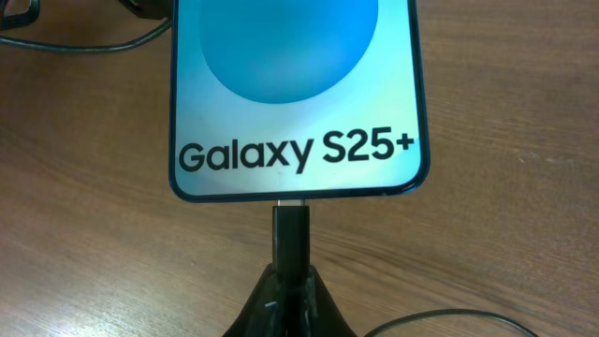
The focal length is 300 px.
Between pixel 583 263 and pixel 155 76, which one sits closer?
pixel 583 263

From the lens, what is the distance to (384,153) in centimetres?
8.2

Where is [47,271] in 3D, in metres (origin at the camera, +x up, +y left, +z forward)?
(-0.139, 0.333, 0.401)

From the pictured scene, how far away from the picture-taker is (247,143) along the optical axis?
0.091 meters

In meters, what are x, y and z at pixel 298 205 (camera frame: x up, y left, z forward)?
(-0.011, 0.000, 0.090)

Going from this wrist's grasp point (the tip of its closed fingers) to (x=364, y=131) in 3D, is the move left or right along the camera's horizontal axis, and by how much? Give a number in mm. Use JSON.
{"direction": "right", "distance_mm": 19}

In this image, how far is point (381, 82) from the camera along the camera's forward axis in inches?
3.34

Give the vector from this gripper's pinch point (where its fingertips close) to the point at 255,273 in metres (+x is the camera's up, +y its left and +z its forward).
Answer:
(-0.082, 0.045, 0.241)

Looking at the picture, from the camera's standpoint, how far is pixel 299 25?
0.092 m

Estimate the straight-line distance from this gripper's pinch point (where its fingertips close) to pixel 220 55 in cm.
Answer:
7.5

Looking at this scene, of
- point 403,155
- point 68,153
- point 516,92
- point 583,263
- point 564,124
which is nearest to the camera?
point 403,155

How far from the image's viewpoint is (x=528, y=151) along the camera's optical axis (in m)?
0.312

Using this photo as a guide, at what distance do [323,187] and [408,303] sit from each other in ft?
0.864

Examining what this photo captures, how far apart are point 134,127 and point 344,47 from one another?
0.441m

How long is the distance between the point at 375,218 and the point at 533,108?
8.17 inches

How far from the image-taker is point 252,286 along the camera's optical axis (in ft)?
1.090

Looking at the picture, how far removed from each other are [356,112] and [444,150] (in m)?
0.287

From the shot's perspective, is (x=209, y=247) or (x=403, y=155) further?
(x=209, y=247)

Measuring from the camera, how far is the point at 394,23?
8.6 cm

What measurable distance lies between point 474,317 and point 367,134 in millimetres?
282

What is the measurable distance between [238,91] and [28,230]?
0.511 m

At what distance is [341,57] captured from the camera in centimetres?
8.8

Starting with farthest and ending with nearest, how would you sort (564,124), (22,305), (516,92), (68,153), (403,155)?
(68,153)
(22,305)
(516,92)
(564,124)
(403,155)

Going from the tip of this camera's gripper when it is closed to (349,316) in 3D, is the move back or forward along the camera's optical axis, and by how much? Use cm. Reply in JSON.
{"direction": "forward", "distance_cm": 20.6}

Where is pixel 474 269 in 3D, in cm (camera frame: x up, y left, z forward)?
(-9.7, -17.0, 28.9)

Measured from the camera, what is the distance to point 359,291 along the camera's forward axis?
0.306 meters

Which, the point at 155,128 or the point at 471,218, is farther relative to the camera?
the point at 155,128
